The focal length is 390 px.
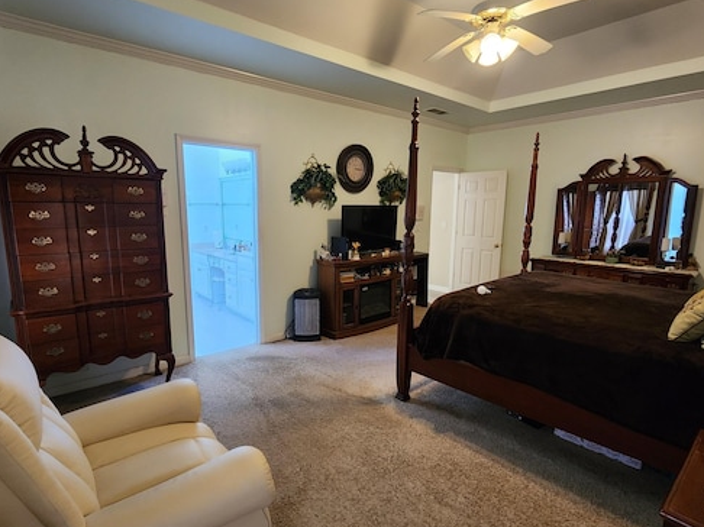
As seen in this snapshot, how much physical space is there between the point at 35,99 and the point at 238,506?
2.93m

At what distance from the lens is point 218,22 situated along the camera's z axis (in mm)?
2605

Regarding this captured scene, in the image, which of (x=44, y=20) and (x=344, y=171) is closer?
(x=44, y=20)

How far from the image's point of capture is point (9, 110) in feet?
8.03

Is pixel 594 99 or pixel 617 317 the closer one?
pixel 617 317

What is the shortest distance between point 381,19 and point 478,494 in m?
3.47

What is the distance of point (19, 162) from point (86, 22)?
1.04 meters

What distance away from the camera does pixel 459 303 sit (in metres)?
2.73

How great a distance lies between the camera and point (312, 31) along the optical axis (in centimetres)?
308

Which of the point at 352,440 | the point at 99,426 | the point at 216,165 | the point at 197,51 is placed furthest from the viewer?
the point at 216,165

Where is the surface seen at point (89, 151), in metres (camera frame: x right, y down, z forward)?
(-1.75, -0.74, 2.50)

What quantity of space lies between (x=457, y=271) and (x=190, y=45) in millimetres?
4808

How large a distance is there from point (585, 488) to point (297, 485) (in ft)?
4.85

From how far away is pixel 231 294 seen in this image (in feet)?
17.7

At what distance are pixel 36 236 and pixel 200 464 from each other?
1.86 meters

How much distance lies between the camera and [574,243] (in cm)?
505

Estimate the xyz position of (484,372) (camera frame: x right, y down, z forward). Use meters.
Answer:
(0.82, 0.69, 2.47)

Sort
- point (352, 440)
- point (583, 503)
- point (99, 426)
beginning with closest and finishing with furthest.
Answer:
1. point (99, 426)
2. point (583, 503)
3. point (352, 440)

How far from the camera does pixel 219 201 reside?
5681mm

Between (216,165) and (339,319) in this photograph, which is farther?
(216,165)

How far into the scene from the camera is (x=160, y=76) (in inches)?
121

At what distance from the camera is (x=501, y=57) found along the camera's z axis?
274 cm

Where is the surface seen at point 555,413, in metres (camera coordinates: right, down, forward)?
(1.10, 0.82, 2.17)
